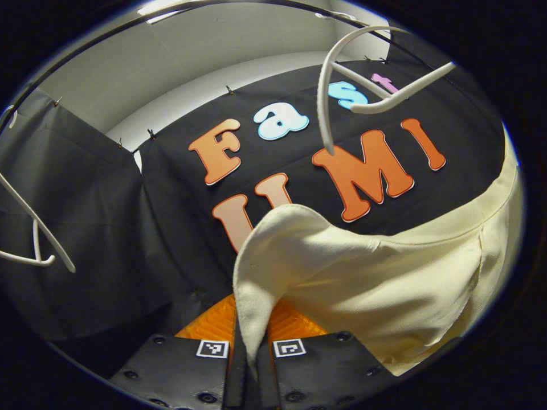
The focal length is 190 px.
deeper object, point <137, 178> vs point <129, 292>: Point <137, 178>
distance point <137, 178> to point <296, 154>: 86.1 cm
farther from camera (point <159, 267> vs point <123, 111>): Point <123, 111>
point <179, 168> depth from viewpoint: 78.0 cm
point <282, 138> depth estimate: 69.5 cm
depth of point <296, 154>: 66.1 cm
